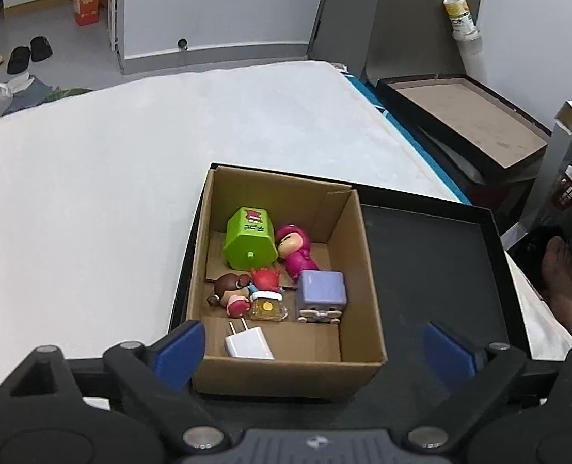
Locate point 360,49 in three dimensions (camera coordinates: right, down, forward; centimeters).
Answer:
(28.7, -73.7, 141.2)

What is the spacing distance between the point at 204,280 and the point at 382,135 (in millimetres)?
411

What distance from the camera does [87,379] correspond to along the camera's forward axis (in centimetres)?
8.5

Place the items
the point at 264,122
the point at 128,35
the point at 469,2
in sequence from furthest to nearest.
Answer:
the point at 128,35, the point at 469,2, the point at 264,122

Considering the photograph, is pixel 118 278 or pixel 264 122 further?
pixel 264 122

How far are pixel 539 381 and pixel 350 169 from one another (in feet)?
1.688

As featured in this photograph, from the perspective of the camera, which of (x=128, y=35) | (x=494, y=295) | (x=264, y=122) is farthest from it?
(x=128, y=35)

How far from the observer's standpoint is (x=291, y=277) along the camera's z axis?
0.411 m

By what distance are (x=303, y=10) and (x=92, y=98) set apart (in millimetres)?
1313

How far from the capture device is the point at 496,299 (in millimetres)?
456

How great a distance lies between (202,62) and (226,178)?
4.581ft

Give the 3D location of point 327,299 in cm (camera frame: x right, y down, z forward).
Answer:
(3.9, 6.4, 36.2)

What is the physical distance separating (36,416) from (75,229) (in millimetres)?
425

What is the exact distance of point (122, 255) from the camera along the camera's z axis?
16.29 inches

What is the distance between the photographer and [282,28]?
5.281 ft

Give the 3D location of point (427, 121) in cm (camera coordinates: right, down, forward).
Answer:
(27.7, -22.1, 71.0)

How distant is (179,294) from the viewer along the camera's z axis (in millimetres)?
357

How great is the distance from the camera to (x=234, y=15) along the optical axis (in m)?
1.465

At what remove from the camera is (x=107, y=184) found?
0.477m

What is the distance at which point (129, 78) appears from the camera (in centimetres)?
142.3

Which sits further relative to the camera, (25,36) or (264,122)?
(25,36)
